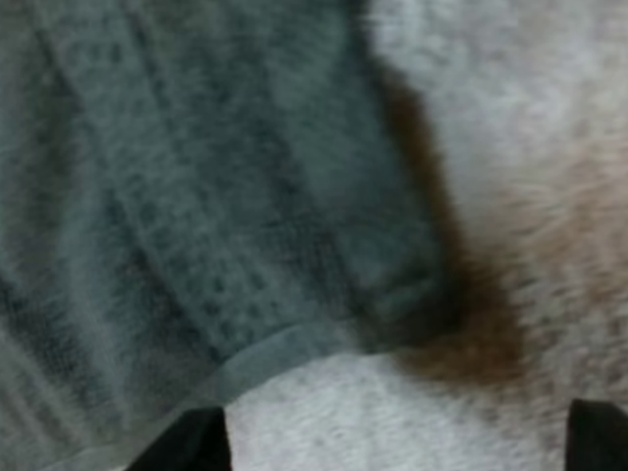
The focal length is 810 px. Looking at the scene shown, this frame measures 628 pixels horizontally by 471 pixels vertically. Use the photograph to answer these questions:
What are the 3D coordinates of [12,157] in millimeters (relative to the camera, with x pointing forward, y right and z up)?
(210, -75, 19)

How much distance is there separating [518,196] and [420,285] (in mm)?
26

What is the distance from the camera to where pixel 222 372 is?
18.4 cm

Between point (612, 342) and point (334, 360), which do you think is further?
point (334, 360)

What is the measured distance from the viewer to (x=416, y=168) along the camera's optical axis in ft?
0.447

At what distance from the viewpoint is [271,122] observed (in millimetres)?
154

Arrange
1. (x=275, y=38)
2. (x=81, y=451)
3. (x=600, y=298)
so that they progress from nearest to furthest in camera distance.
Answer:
1. (x=600, y=298)
2. (x=275, y=38)
3. (x=81, y=451)

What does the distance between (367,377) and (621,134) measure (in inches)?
2.67

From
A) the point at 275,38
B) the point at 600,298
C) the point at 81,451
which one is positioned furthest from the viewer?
the point at 81,451

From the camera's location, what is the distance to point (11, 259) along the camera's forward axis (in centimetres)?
22.4

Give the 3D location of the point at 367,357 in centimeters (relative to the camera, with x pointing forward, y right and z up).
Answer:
(15.5, 1.0, -2.3)

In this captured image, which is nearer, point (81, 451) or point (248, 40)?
point (248, 40)

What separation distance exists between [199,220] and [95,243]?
0.037 metres

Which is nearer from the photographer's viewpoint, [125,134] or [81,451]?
[125,134]

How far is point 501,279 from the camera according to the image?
0.131m

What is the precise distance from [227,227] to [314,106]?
0.035 m

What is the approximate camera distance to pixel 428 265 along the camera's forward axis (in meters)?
0.139

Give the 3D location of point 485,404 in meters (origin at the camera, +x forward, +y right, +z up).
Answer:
(0.138, 0.029, -0.029)

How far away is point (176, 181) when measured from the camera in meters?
0.174

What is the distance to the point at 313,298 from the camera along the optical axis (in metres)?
0.158

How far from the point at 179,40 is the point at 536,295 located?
0.277 feet

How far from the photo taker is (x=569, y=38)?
11.4 cm

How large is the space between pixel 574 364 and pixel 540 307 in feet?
0.033
